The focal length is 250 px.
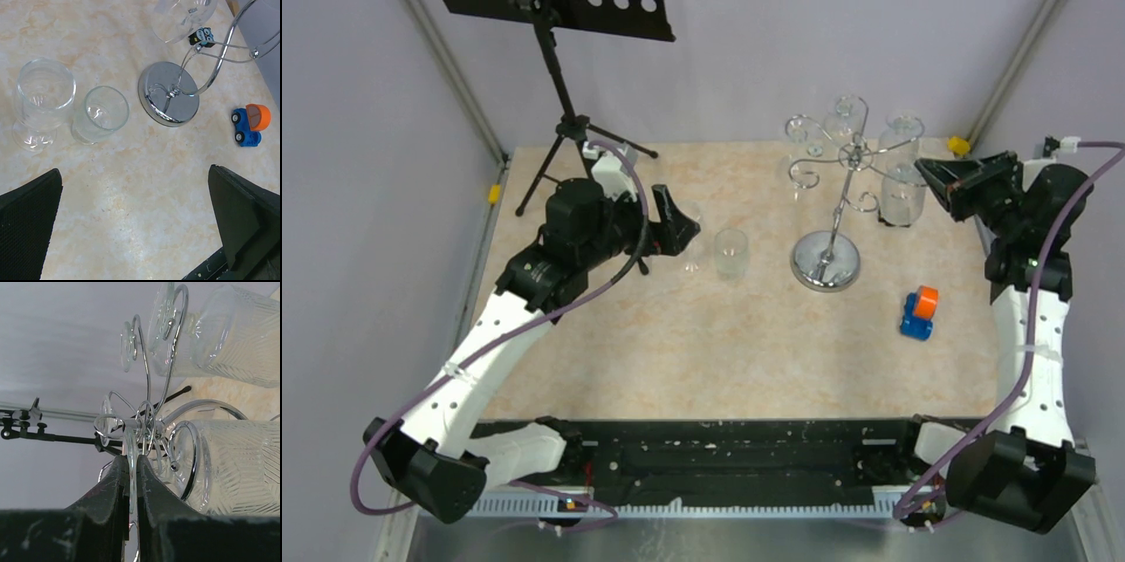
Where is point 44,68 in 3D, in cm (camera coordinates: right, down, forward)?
(-10.1, -7.6, 26.5)

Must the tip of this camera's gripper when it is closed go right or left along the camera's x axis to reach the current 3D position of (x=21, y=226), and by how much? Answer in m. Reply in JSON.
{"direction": "left", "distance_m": 0.045}

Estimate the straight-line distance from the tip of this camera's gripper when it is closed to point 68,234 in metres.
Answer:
0.301

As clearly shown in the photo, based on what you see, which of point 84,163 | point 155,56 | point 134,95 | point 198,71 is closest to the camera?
point 84,163

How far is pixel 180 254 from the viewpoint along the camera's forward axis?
472mm

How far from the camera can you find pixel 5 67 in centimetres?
42.0

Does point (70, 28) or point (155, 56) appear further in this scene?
point (155, 56)

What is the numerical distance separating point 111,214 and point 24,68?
28.0cm

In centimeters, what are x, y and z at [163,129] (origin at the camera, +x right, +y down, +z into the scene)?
(4.8, -2.2, 52.8)

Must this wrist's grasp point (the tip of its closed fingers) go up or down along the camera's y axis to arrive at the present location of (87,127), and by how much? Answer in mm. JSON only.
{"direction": "up", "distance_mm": 36}

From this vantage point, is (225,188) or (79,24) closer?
(225,188)

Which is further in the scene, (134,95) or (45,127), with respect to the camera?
(134,95)

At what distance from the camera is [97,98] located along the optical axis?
14.30 inches

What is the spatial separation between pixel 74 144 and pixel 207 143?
0.298 metres

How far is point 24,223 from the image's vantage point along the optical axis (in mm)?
98

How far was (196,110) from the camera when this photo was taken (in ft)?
1.821

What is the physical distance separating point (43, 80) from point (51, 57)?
0.721 feet

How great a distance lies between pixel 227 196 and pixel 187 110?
17.27 inches

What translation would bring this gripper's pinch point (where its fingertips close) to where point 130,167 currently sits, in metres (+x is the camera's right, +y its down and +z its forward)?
(-0.016, 0.031, 0.324)

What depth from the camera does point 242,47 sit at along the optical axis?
711mm

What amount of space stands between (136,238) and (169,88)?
304 millimetres

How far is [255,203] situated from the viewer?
0.092 m

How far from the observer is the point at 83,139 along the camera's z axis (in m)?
0.432

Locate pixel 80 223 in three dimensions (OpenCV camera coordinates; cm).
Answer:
(-9.7, 13.6, 40.8)

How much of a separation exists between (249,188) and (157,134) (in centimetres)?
41.5

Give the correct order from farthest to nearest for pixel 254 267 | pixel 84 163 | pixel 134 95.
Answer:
1. pixel 134 95
2. pixel 84 163
3. pixel 254 267

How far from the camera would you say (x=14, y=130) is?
1.315 ft
